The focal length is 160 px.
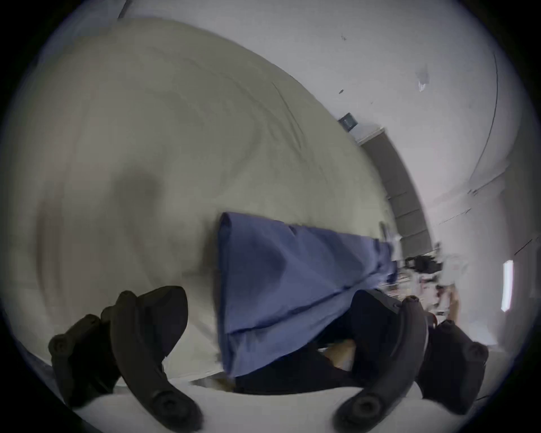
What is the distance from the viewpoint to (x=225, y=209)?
152 mm

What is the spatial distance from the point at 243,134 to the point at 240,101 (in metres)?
0.090

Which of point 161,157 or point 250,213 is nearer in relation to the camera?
point 161,157

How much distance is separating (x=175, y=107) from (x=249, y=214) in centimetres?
16.3

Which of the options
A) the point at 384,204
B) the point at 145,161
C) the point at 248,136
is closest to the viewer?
the point at 145,161

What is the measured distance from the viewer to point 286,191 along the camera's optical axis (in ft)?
0.736

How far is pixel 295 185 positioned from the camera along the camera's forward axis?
0.245 meters

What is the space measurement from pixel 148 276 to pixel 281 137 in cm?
28.1

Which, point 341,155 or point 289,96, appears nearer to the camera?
point 289,96

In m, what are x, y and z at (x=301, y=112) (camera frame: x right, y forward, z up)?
(0.095, 0.415, 0.318)

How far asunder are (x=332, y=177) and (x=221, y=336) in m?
0.388

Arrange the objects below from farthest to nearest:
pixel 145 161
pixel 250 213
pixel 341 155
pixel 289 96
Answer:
pixel 341 155 → pixel 289 96 → pixel 250 213 → pixel 145 161

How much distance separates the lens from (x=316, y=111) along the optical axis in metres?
0.567

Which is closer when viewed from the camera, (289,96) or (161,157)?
(161,157)

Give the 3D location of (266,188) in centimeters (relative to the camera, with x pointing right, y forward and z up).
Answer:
(-0.5, 19.9, 3.6)

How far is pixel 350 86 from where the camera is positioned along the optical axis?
0.825m

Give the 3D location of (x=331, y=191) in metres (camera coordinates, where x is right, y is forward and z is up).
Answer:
(0.137, 0.339, 0.058)

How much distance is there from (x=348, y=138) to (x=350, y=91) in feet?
1.446

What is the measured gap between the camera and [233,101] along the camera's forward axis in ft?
0.711

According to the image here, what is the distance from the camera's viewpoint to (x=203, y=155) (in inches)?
5.96

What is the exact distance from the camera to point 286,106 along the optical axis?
0.356 metres

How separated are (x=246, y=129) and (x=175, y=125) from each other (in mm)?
106

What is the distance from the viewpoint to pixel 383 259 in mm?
409
